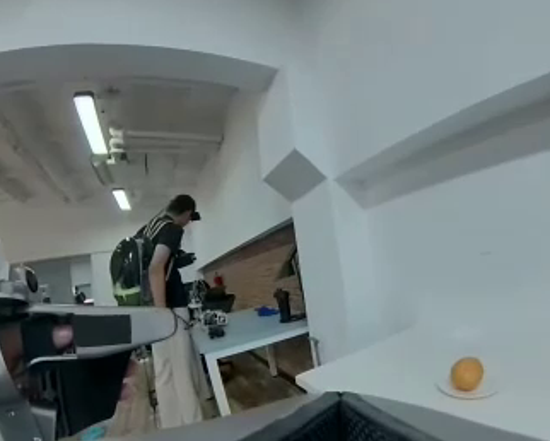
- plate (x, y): (477,393)
